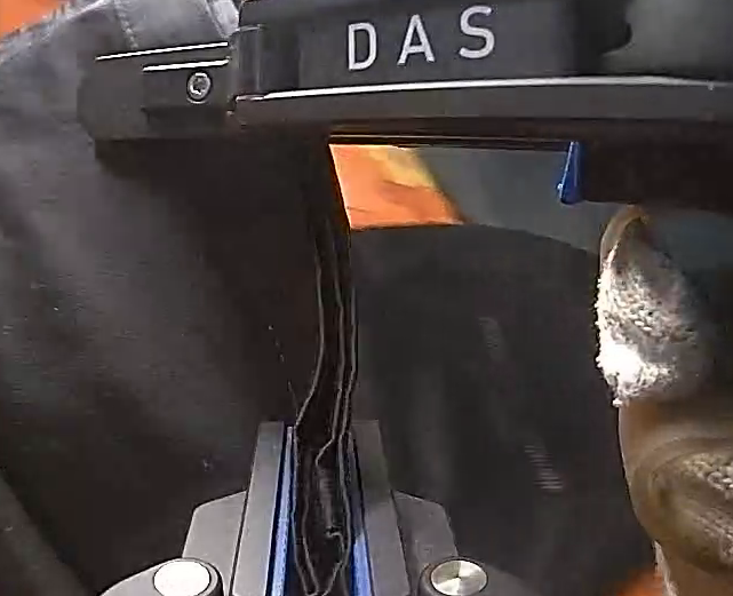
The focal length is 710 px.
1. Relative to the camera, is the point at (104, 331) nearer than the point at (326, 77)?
No
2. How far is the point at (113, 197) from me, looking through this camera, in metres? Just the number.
0.146
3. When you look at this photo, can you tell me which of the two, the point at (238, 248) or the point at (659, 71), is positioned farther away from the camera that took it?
point at (238, 248)
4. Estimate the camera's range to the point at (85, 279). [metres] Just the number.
0.142
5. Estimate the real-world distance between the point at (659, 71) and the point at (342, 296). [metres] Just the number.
0.076
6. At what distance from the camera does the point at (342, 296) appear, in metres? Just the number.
0.131
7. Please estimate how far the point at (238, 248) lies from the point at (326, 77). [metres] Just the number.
0.060
